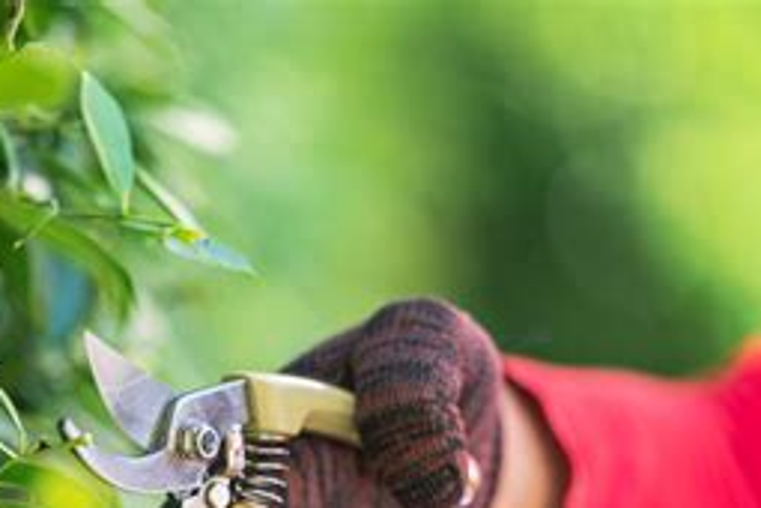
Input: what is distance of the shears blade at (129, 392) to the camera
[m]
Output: 0.988m
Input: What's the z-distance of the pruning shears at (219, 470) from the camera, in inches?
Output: 39.8in
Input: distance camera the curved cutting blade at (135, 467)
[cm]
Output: 97.4cm
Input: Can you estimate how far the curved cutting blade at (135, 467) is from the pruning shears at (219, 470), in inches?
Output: 1.8in
